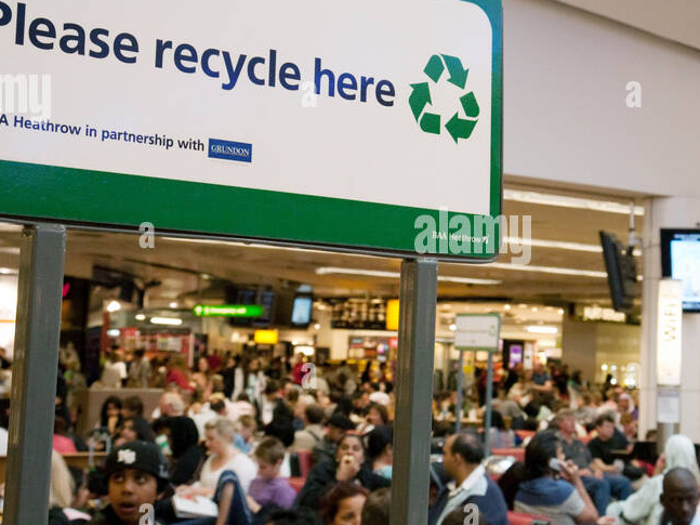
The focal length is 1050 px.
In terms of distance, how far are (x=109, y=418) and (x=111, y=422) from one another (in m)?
0.68

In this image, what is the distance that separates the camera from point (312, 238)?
4.09 ft

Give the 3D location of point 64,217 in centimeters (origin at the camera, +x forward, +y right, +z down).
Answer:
(113, -29, -5)

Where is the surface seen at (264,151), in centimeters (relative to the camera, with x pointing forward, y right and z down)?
(124, -10, -13)

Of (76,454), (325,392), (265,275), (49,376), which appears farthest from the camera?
(265,275)

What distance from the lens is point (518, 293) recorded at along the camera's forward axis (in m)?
29.9

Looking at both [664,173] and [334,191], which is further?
[664,173]

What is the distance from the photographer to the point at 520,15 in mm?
10104

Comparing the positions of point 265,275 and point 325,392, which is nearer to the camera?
point 325,392

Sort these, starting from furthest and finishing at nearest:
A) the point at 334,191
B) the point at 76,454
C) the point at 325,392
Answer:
the point at 325,392 → the point at 76,454 → the point at 334,191

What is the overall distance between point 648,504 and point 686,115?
6.40 m

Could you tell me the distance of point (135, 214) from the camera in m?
1.17

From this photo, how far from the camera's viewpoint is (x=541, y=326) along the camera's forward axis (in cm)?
3488

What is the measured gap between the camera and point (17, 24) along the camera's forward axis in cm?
111

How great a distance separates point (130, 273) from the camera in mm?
23994

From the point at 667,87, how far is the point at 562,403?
6.06 m

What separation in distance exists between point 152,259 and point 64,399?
24.6 feet

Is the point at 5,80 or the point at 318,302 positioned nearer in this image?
the point at 5,80

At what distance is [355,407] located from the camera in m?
13.9

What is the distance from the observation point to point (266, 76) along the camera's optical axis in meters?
1.24

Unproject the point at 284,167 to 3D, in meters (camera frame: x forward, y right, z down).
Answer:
(1.24, -0.08, -0.11)

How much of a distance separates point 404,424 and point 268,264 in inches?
837

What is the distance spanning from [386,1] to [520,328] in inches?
1358
